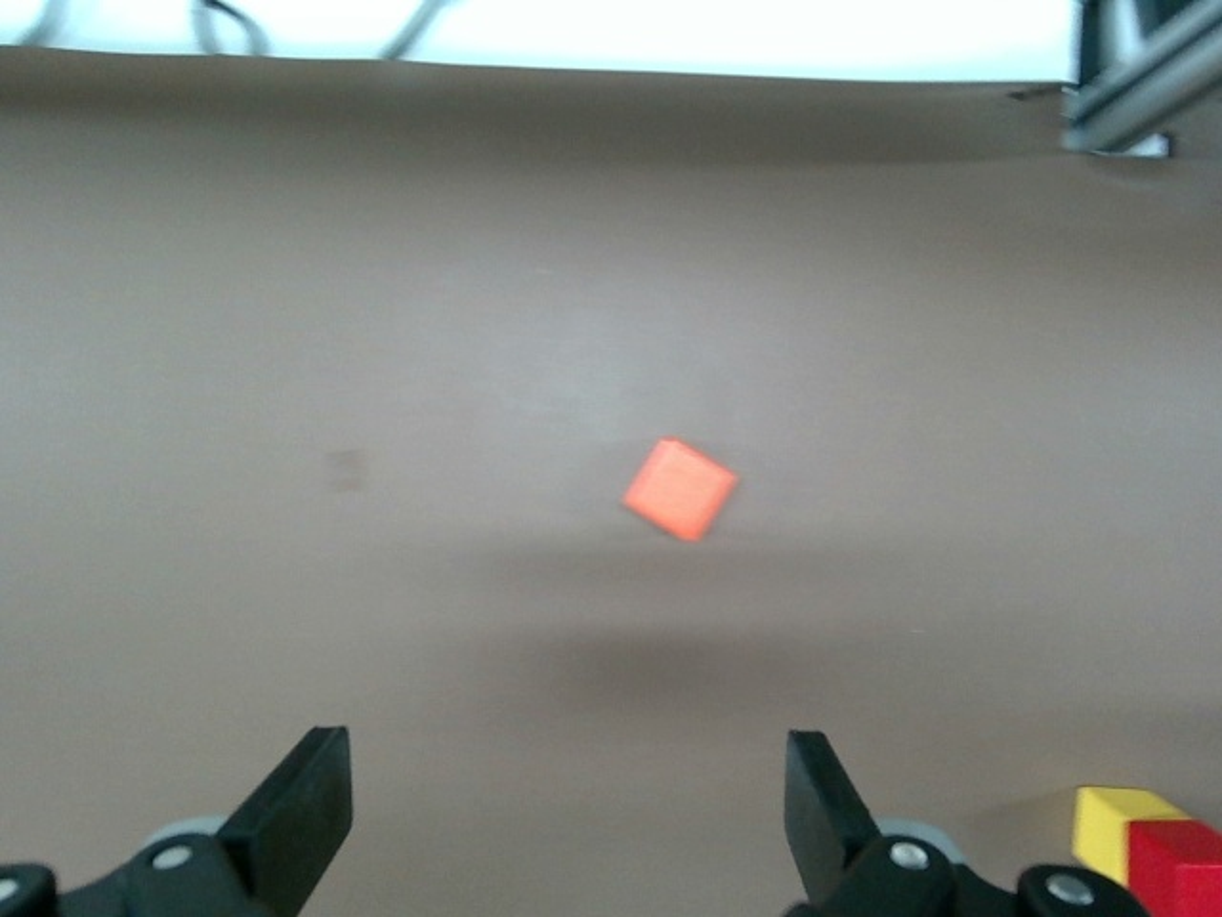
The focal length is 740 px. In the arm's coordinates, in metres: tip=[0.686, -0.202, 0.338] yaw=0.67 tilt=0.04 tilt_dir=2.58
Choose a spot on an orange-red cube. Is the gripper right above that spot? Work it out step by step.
Orange-red cube: at (680, 488)
Where the gripper would land: (609, 530)
Error right in the image ≈ 0.046 m
Error up in the image ≈ 0.032 m
Image right, in the arm's axes = (cos(yaw), sin(yaw)) = (cos(0.67), sin(0.67)) = (0.784, 0.621)
Image up, in the arm's axes = (-sin(yaw), cos(yaw)) = (-0.621, 0.784)
Move = error right × image right + error up × image up = 0.046 × (0.784, 0.621) + 0.032 × (-0.621, 0.784) = (0.016, 0.054) m
Goal = tip + move = (0.686, -0.202) + (0.016, 0.054) = (0.702, -0.148) m
Length of the move = √(0.016² + 0.054²) = 0.056 m
Lined up (within 0.02 m)? 0.056 ≥ 0.02, so no
